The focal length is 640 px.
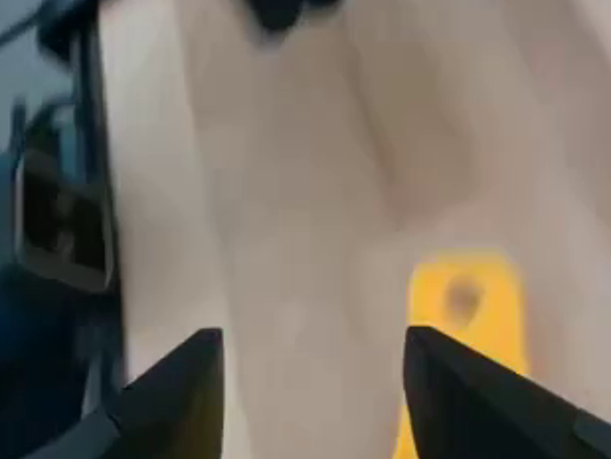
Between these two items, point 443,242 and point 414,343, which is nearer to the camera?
point 414,343

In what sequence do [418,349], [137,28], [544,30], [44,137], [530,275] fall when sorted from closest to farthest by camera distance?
[418,349], [530,275], [544,30], [44,137], [137,28]

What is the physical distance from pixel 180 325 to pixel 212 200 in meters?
0.050

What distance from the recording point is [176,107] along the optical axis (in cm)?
27.6

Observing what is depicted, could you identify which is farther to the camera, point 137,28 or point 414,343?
point 137,28

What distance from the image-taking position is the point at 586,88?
0.648 ft

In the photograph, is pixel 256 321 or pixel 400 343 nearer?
pixel 400 343

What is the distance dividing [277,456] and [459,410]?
12.6cm

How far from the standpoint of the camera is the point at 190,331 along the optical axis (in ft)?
0.756

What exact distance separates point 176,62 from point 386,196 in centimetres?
12.9

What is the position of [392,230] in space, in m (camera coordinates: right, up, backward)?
(0.027, 0.000, -0.209)

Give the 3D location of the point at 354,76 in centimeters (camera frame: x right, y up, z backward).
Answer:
(1.7, 5.6, -23.8)

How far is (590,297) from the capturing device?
176mm

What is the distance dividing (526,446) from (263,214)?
172mm

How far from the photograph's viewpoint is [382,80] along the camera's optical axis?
0.232m

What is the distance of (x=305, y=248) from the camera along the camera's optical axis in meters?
0.221

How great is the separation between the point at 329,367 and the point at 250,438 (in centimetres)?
3.5

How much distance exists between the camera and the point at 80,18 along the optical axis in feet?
1.086

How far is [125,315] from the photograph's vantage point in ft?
0.810

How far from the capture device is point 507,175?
0.198m

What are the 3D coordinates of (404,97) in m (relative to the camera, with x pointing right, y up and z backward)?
(0.033, 0.045, -0.225)

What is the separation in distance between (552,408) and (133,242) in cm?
21.0

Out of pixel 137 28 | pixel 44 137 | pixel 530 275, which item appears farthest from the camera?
pixel 137 28
